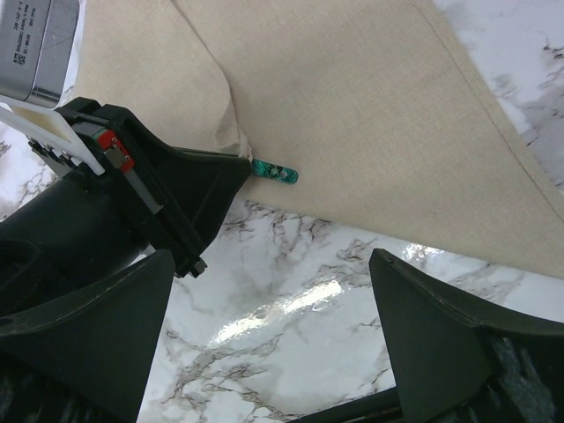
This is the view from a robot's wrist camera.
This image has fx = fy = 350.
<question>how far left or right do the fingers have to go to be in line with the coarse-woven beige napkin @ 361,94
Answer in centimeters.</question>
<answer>It's 7.0 cm right.</answer>
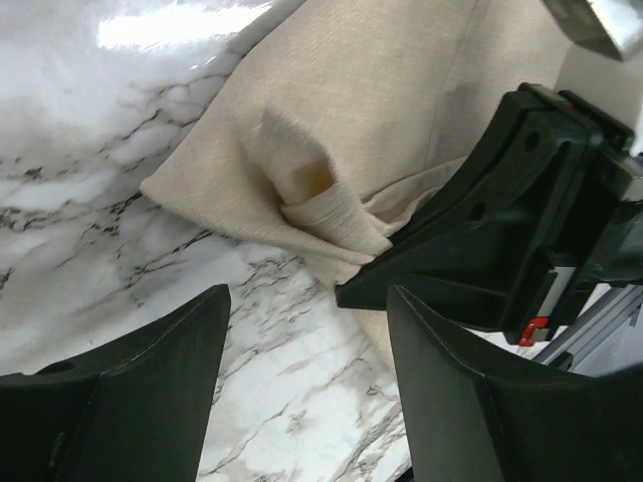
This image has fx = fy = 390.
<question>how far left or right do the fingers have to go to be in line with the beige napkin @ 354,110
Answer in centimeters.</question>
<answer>It's 2.0 cm right.</answer>
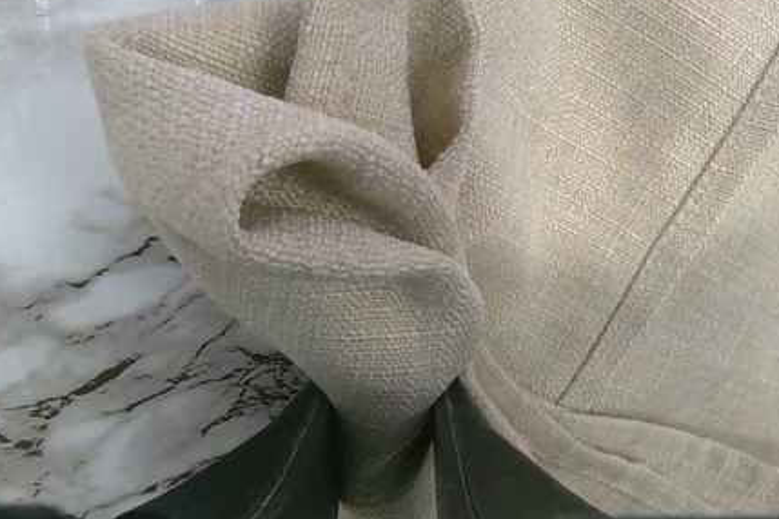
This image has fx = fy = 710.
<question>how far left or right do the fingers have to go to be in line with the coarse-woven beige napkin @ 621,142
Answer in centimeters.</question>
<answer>It's 5.3 cm right.</answer>
